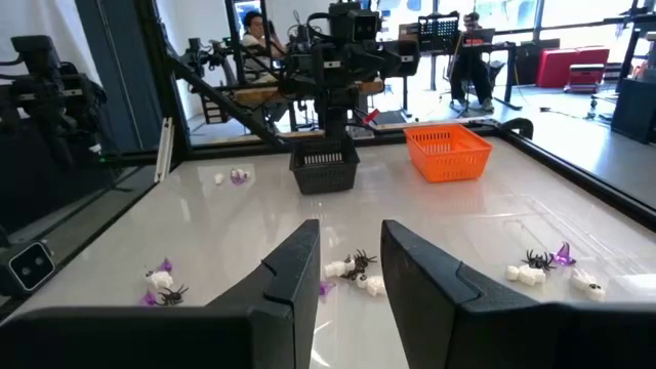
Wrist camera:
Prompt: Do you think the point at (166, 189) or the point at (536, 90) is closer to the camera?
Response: The point at (166, 189)

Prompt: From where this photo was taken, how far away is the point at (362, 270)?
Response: About 36.3 cm

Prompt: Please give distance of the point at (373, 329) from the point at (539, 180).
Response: About 39.3 cm

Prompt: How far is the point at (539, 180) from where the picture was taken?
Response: About 52.0 cm

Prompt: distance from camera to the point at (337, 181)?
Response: About 54.0 cm

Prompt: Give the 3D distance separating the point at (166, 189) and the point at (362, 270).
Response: About 43.9 cm

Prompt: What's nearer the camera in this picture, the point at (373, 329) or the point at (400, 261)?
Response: The point at (400, 261)

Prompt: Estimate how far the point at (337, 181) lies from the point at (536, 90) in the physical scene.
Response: About 391.7 cm

